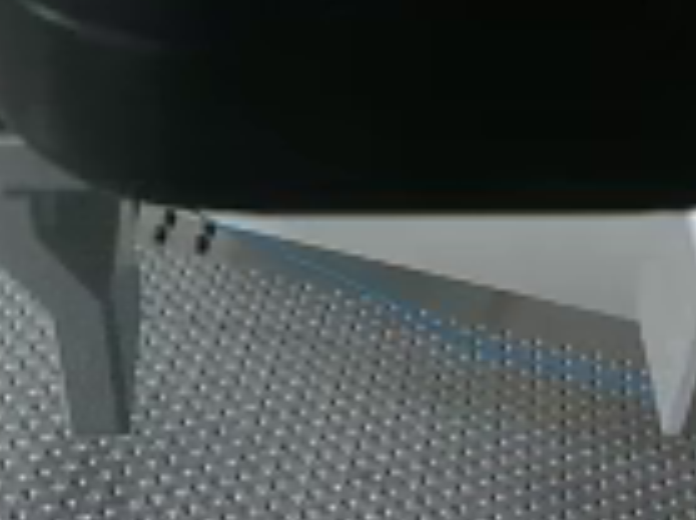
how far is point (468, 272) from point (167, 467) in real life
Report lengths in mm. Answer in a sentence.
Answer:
The segment joining point (167, 467) and point (468, 272) has a length of 799 millimeters.
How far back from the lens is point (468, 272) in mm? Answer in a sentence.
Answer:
Point (468, 272) appears at a camera distance of 1569 millimeters.
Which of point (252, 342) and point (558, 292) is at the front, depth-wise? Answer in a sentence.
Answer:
Measured from the camera, the closer of point (252, 342) and point (558, 292) is point (252, 342).
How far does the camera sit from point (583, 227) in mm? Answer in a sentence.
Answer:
In this image, the depth of point (583, 227) is roughly 1533 millimeters.
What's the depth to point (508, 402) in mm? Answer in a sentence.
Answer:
The scene depth at point (508, 402) is 944 millimeters.
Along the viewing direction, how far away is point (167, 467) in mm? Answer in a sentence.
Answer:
Along the camera's viewing axis, point (167, 467) is 807 millimeters out.
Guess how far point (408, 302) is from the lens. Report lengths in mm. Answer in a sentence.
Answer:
The estimated depth of point (408, 302) from the camera is 1037 millimeters.
